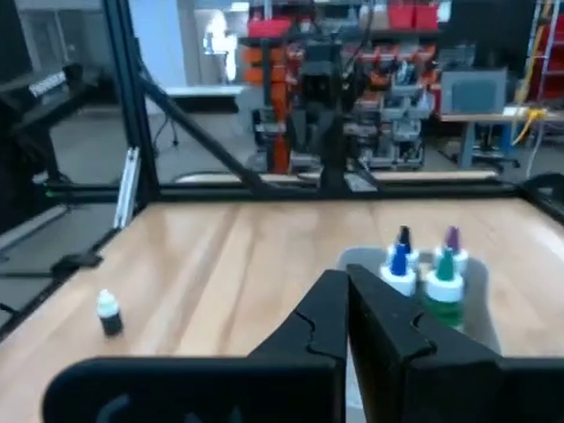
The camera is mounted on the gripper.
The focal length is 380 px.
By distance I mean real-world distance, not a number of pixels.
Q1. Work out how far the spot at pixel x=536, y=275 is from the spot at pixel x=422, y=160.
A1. 6 feet

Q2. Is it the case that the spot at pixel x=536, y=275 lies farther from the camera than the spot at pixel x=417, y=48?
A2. No

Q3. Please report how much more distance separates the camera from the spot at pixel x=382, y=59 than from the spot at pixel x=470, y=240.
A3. 5 feet

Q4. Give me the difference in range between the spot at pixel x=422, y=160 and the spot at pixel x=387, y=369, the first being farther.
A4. 7 feet

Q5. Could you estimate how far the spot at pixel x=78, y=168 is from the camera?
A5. 11 feet

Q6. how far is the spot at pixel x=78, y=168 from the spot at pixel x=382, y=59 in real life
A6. 9 feet

